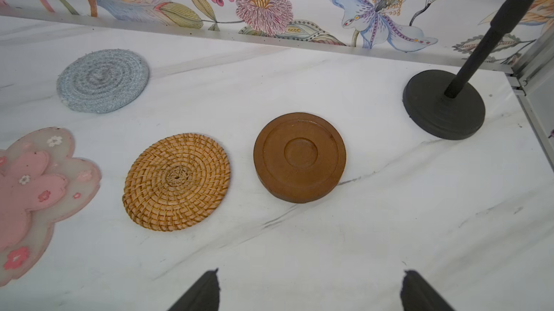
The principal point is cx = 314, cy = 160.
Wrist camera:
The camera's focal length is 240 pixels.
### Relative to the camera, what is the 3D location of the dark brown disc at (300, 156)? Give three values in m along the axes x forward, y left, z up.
(0.287, 0.012, -0.006)

